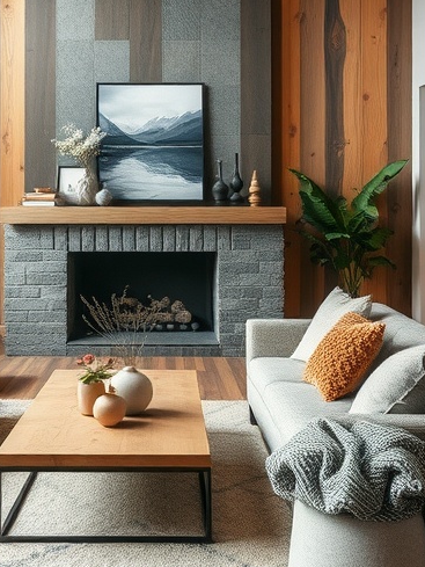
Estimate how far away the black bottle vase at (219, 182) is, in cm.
629.3
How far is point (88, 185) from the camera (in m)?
6.273
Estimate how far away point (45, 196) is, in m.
6.160
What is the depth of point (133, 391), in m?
3.256
